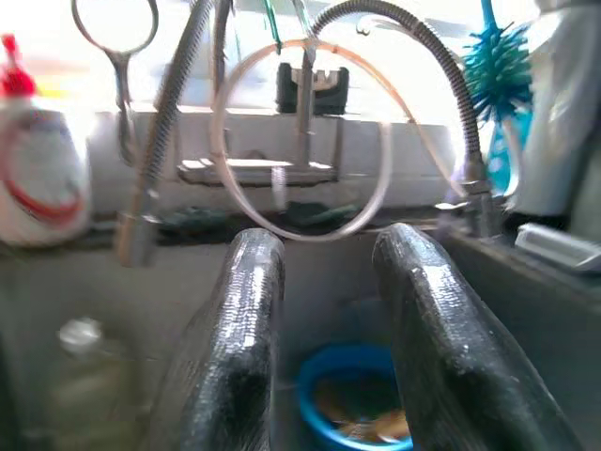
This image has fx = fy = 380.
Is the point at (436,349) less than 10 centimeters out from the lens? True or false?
True
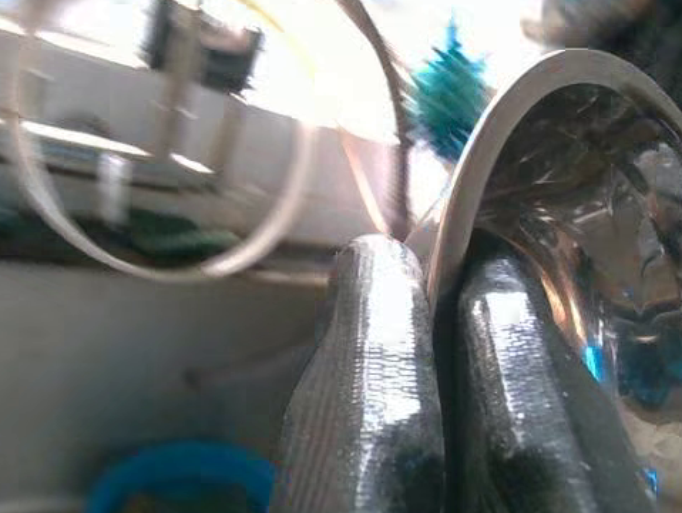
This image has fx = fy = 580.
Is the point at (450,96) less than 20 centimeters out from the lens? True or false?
False
